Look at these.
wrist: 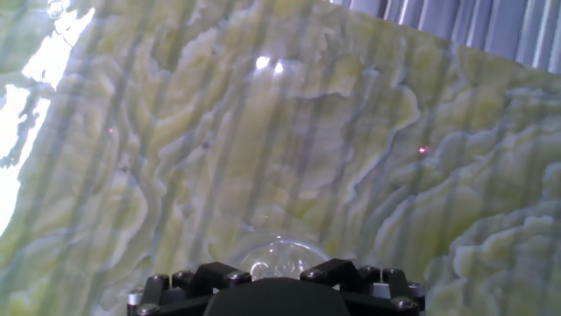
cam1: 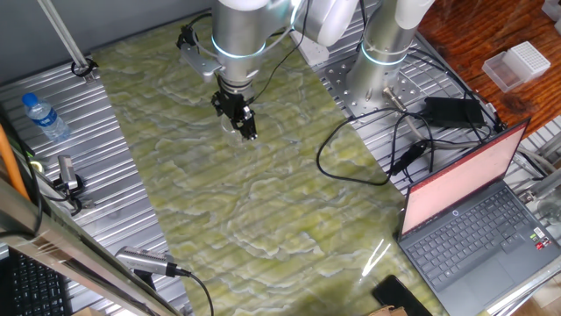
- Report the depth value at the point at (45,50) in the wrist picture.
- It's roughly 40.3 centimetres from the lens.
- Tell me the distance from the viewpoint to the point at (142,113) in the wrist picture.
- Maybe 40.4 centimetres.
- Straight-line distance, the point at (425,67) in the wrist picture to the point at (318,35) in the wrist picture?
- I get 12.2 centimetres.
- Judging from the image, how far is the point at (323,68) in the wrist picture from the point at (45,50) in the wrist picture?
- I get 28.5 centimetres.
